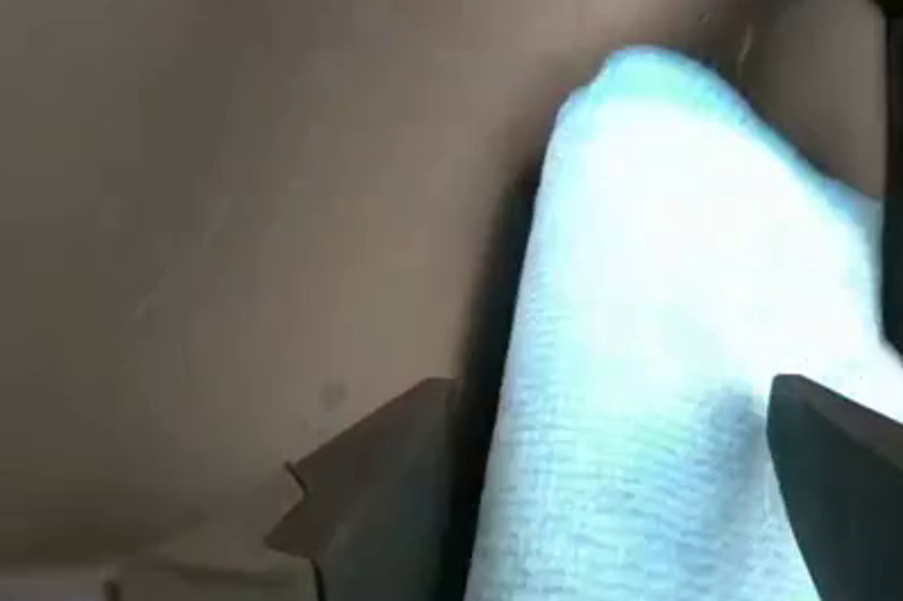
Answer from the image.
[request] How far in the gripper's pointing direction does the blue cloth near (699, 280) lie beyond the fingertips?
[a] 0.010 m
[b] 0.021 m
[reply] b
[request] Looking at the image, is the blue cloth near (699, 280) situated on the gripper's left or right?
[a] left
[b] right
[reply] b
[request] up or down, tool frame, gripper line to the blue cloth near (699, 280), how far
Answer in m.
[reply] 0.012 m up
